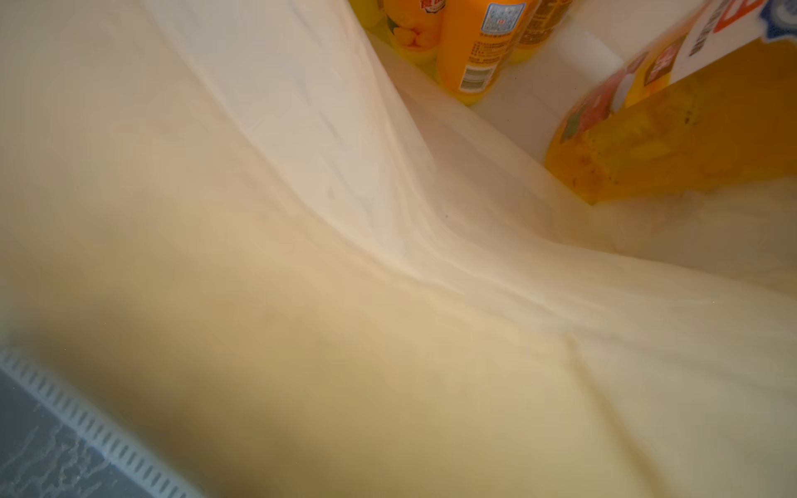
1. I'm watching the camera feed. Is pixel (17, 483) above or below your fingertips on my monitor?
below
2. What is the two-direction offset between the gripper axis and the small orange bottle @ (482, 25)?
45 millimetres right, 121 millimetres up
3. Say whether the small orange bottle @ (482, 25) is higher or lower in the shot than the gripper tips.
higher
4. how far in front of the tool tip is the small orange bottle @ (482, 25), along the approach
about 123 millimetres
